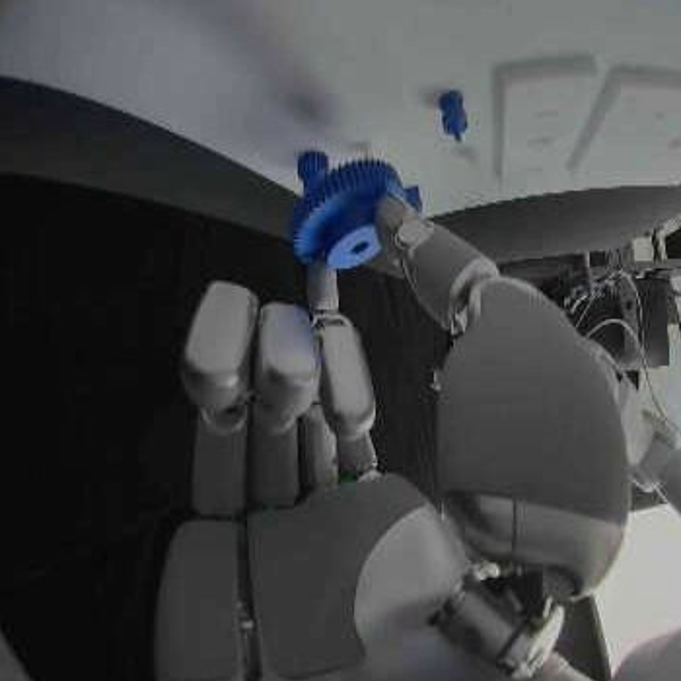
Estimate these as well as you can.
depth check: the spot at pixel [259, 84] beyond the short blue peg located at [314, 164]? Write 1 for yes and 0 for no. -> 0
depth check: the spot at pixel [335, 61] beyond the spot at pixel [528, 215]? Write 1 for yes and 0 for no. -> 0
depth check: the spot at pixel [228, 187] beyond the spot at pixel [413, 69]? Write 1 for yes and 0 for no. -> 1
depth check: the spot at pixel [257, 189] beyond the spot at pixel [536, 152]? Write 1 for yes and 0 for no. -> 1
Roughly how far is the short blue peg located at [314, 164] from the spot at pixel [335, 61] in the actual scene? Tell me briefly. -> About 65mm, straight-line.
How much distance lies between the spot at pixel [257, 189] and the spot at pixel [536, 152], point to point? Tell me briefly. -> roughly 223mm
